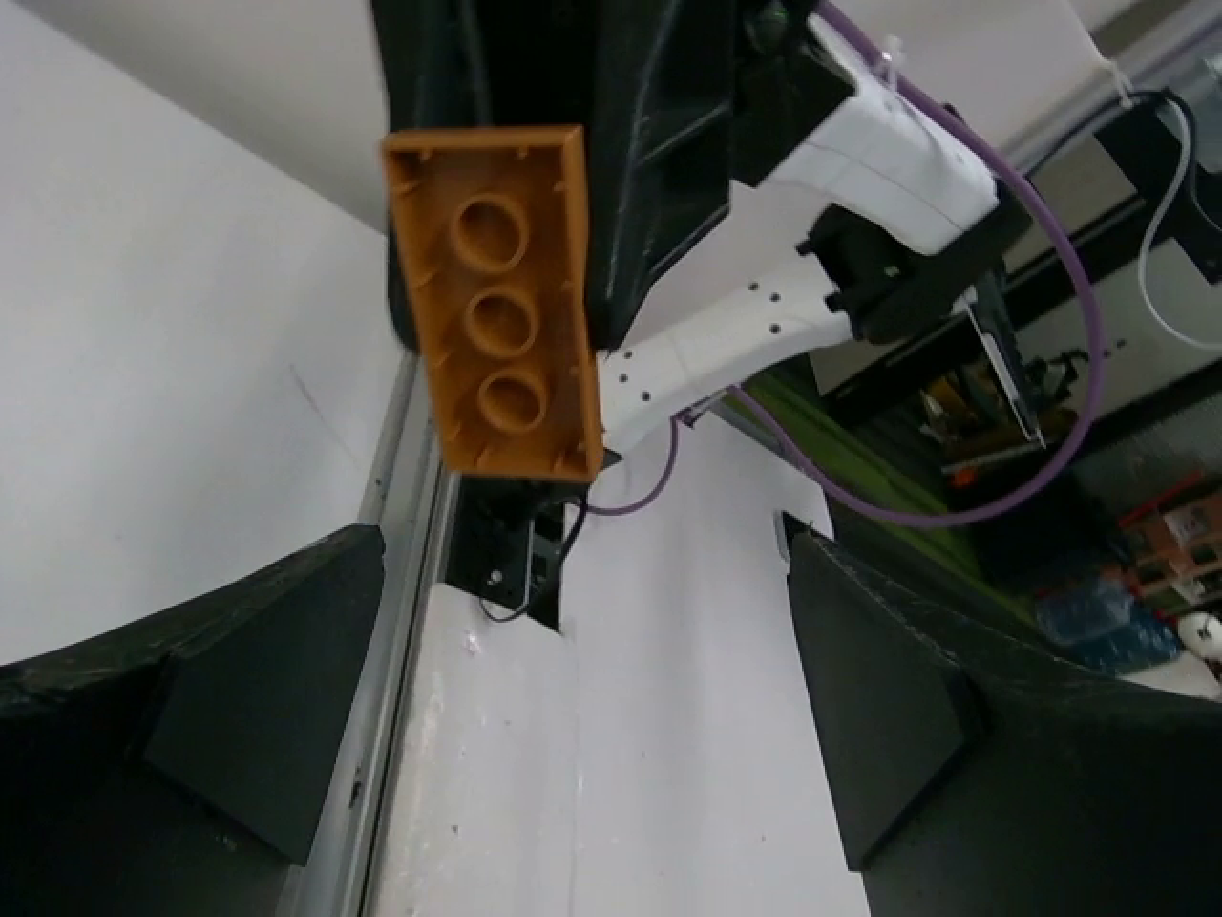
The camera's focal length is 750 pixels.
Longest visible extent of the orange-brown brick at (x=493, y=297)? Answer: Approx. 6.3 cm
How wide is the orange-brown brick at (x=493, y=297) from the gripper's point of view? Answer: Approx. 3.0 cm
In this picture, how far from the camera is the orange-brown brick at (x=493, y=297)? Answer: Approx. 13.3 cm
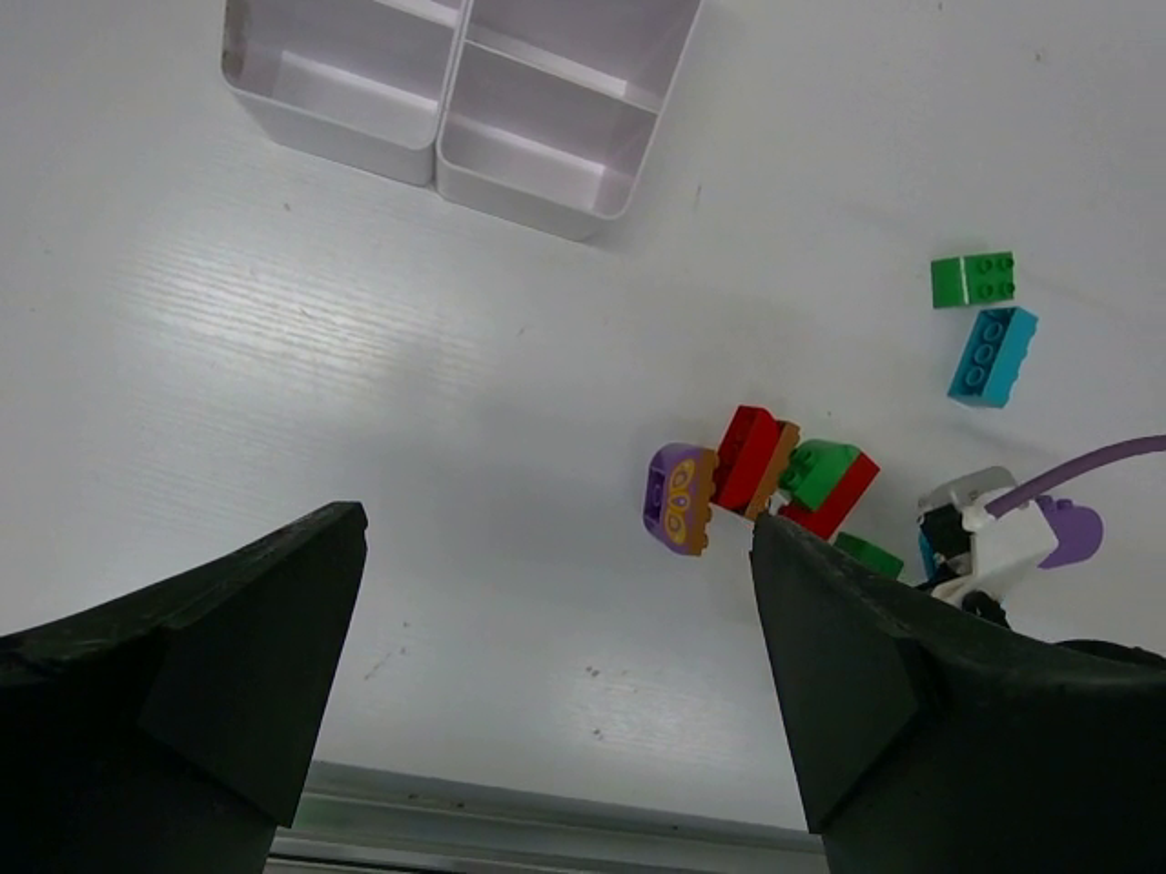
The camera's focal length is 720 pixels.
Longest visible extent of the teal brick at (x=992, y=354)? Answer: Approx. 6.8 cm
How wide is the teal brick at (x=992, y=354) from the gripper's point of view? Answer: Approx. 3.7 cm
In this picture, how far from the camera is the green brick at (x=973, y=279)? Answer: Approx. 45.7 cm
